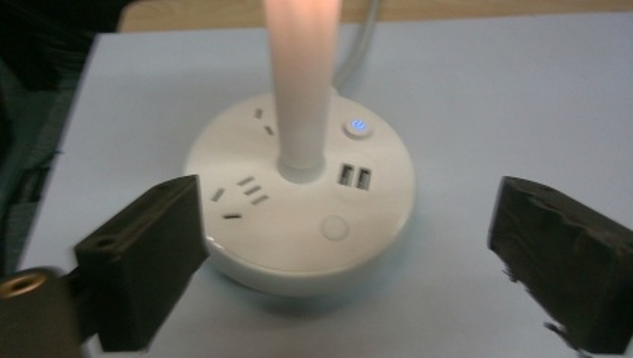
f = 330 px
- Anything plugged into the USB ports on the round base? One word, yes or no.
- No
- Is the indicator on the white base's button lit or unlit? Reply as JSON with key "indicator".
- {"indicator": "lit"}
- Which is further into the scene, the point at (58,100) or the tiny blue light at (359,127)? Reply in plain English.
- I think the point at (58,100).
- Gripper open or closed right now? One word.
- Open
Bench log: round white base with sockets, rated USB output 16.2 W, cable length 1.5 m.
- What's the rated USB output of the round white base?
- The round white base has a rated USB output of 16.2 W.
